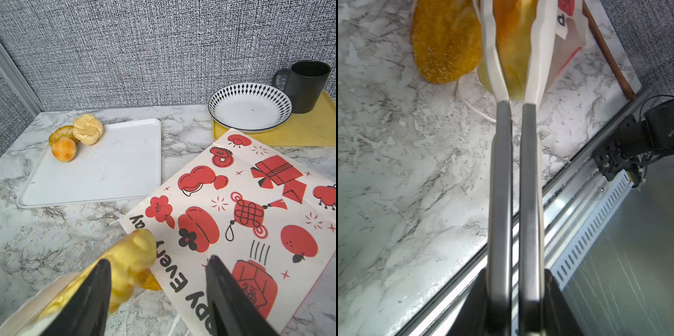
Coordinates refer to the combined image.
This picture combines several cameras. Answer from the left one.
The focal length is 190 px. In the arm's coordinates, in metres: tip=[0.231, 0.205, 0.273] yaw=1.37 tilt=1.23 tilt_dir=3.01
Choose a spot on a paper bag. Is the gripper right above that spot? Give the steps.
Paper bag: at (258, 203)
Going straight down, the gripper lands at: (184, 315)
Gap right in the image ≈ 0.113 m
Gap up in the image ≈ 0.116 m
Image right, in the arm's axes = (cos(yaw), sin(yaw)) = (cos(1.37), sin(1.37)) = (0.199, 0.980)
Image up, in the arm's axes = (-sin(yaw), cos(yaw)) = (-0.980, 0.199)
Move = gap right × image right + gap up × image up = 0.113 × (0.199, 0.980) + 0.116 × (-0.980, 0.199) = (-0.091, 0.134) m
Goal = tip + move = (0.231, 0.205) + (-0.091, 0.134) = (0.140, 0.339) m
Length of the move = √((-0.091)² + 0.134²) = 0.162 m
Lined up (within 0.02 m)? 0.162 ≥ 0.02, so no
